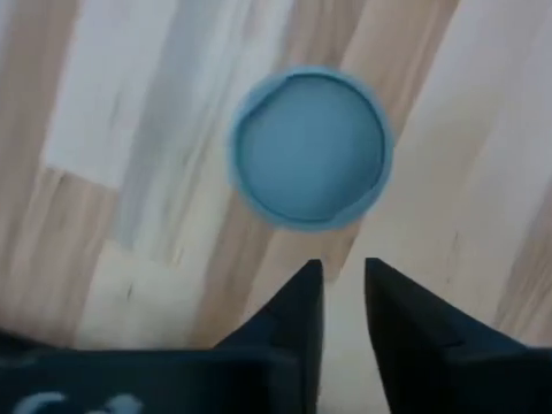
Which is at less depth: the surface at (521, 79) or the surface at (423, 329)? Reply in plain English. The surface at (423, 329) is the nearer one.
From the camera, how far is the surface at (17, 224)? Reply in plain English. The depth is 23.2 centimetres.
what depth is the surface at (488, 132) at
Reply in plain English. Its depth is about 20.1 centimetres.
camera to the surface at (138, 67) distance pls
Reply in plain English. Looks like 20.8 centimetres.
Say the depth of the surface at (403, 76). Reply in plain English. Somewhere near 19.9 centimetres.
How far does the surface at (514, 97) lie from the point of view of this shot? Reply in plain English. It's about 19.6 centimetres away.
